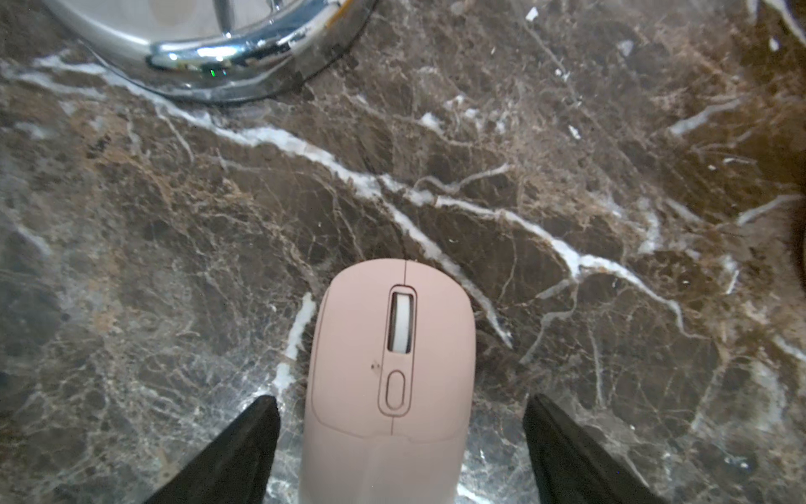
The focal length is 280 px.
How far are the gripper fingertips from the pale pink mouse at (x=393, y=371), in millimetres? Tell me briefly.
About 15 mm.

